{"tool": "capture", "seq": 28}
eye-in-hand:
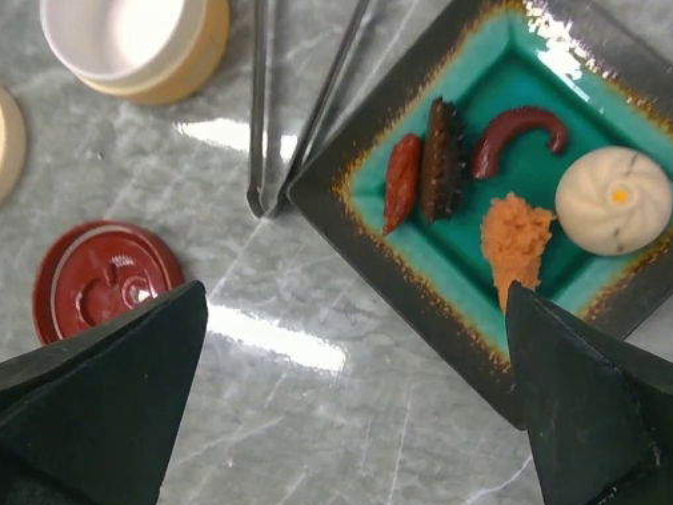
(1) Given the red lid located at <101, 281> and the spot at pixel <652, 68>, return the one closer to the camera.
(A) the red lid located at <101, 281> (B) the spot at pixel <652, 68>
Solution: B
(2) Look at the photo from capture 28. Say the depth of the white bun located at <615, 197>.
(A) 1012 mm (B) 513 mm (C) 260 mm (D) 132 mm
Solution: C
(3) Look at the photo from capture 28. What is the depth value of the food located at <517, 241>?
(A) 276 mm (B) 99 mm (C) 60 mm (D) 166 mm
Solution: A
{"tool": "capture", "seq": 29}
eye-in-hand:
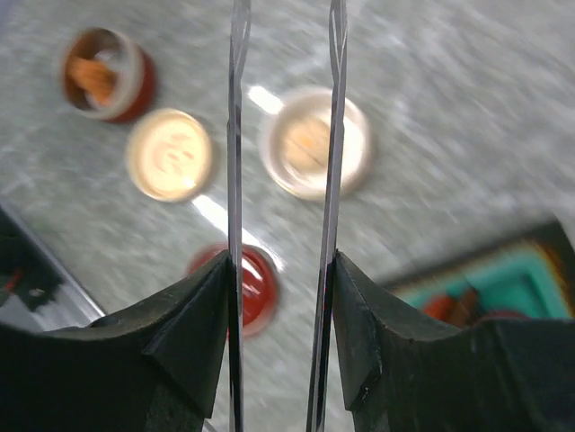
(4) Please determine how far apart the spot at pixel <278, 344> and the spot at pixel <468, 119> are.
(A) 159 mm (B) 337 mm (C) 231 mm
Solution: B
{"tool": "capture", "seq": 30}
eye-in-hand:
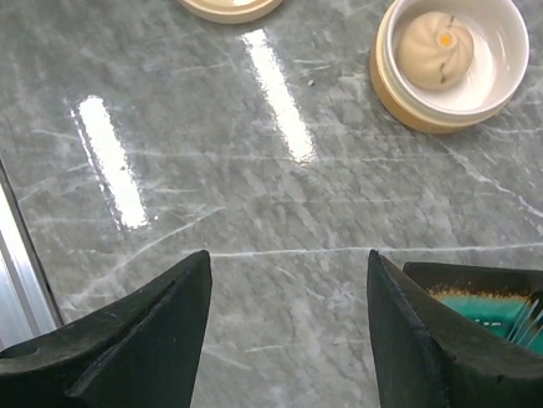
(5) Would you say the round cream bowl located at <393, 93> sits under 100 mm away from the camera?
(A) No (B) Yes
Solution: A
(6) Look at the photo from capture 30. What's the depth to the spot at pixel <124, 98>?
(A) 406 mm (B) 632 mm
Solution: A
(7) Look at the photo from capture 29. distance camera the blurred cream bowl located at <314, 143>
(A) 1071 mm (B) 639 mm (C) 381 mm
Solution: C
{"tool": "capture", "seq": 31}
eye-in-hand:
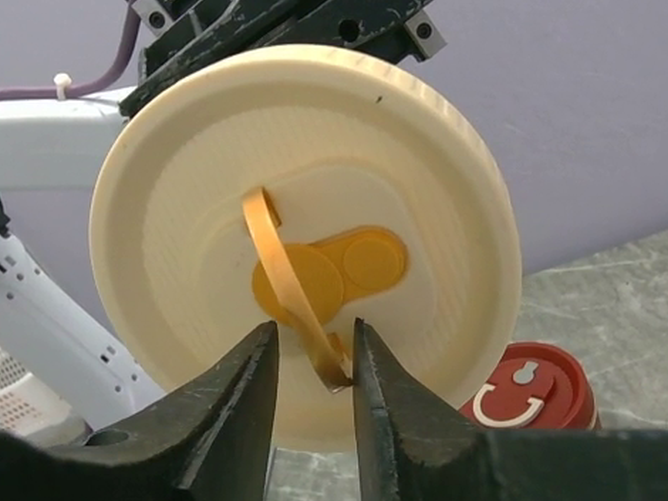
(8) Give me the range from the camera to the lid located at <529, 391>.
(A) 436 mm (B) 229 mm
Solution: A
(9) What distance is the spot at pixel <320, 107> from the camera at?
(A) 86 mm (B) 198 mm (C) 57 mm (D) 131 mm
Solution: D
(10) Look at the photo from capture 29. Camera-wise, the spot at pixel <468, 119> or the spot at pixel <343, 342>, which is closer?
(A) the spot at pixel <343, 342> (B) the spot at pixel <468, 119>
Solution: A
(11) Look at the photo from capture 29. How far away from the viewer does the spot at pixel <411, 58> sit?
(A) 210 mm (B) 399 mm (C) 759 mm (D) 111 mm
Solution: B
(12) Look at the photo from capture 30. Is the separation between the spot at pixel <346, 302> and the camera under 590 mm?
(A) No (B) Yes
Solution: B
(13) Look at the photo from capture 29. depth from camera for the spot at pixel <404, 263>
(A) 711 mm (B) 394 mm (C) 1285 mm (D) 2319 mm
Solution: B
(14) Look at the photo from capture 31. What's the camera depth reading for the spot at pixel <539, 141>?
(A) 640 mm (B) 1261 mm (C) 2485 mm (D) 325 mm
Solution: A
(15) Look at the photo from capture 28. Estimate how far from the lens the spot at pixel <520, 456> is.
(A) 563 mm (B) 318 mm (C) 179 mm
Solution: B
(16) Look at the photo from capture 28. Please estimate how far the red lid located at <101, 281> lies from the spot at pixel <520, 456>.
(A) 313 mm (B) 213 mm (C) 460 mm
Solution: A
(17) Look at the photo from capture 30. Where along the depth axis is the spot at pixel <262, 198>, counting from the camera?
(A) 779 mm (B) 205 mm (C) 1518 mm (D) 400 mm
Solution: D
